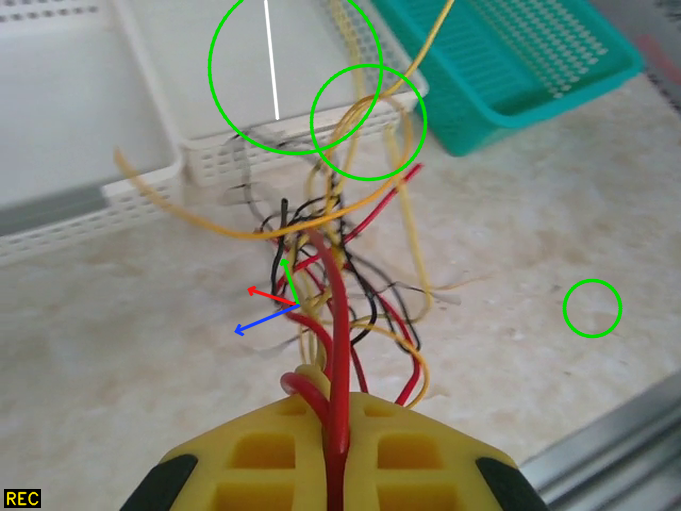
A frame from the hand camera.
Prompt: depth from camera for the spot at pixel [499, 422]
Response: 38.1 cm.

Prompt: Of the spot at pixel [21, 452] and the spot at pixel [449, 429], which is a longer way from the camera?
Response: The spot at pixel [21, 452].

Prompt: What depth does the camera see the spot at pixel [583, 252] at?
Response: 48.3 cm.

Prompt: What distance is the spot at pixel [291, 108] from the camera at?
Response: 48.3 cm.

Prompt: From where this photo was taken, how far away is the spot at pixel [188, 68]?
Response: 47.5 cm.

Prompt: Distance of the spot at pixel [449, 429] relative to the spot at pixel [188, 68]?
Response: 50.7 cm.

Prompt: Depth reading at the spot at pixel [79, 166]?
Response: 40.1 cm.

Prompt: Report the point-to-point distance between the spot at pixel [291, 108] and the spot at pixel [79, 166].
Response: 22.9 cm.

